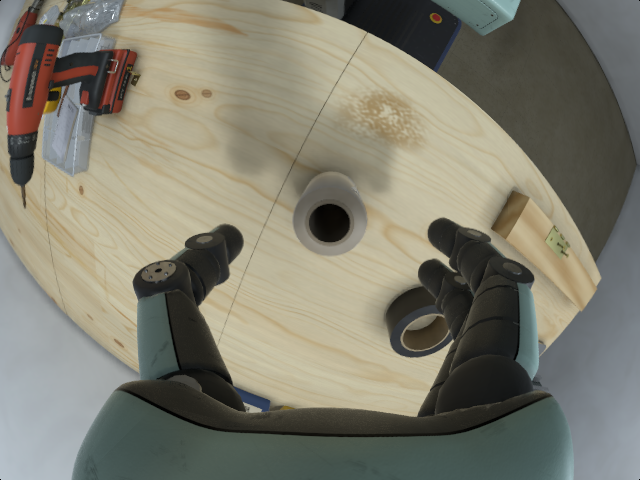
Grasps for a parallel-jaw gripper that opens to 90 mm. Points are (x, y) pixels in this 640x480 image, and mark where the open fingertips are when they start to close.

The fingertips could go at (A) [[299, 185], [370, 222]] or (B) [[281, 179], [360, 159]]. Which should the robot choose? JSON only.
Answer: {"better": "A", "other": "slips"}

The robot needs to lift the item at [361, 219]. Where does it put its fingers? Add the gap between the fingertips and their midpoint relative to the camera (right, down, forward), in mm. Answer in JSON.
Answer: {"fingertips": [[287, 209], [374, 215]], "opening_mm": 87, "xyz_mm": [11, -27, 234]}

